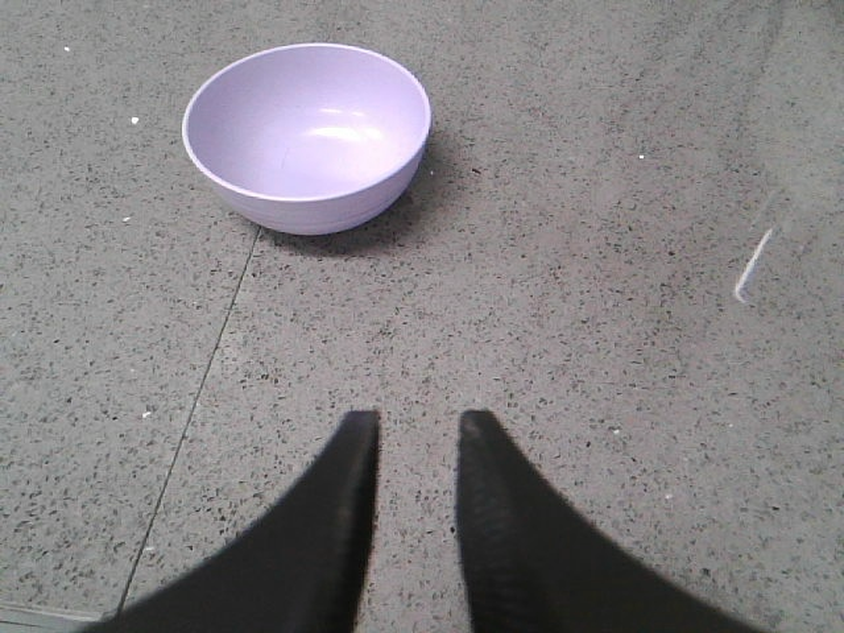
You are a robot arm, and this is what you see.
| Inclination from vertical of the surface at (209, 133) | 27 deg |
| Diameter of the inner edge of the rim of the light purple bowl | 0.126 m |
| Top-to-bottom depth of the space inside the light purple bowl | 0.047 m |
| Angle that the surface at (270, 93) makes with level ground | 61 deg |
